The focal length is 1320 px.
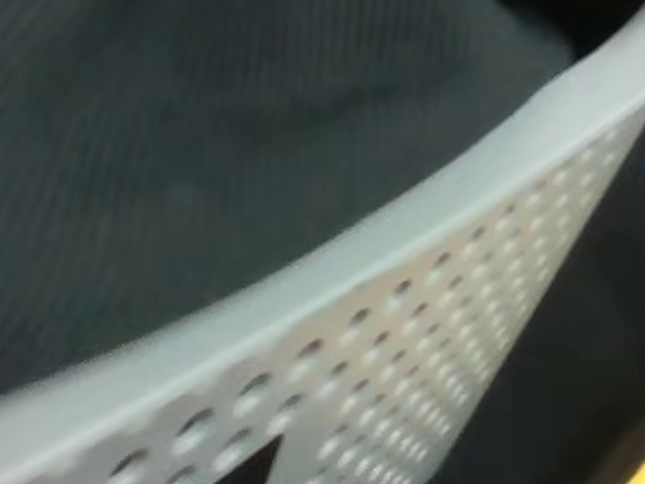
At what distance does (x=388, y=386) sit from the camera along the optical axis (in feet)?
0.678

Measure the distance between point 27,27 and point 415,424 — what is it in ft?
0.463

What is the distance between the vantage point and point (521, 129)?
162 millimetres

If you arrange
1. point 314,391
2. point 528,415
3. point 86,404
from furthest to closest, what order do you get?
point 528,415 → point 314,391 → point 86,404

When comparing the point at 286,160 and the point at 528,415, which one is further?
the point at 528,415

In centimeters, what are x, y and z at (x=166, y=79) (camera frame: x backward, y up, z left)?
(-13.1, 1.6, 1.5)

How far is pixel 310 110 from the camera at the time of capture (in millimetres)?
138

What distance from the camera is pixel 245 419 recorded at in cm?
15.9

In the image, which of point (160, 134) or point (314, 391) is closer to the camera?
point (160, 134)

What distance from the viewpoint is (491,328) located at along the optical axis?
0.245 m

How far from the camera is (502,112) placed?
0.515 feet

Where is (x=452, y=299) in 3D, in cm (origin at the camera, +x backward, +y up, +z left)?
(-20.3, -0.9, -2.0)

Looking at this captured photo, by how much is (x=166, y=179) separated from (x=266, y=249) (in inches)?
0.46

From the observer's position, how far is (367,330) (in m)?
0.175

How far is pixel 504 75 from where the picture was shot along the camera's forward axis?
0.154 metres

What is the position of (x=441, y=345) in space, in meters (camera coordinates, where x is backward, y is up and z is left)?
(-0.218, -0.017, -0.019)

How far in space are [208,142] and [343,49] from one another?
0.024 metres

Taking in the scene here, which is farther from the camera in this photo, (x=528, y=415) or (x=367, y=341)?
(x=528, y=415)

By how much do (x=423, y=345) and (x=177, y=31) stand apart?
8.6cm

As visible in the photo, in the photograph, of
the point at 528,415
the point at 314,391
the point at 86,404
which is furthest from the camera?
the point at 528,415

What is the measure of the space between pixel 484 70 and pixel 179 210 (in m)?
0.047

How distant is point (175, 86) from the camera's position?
0.131m
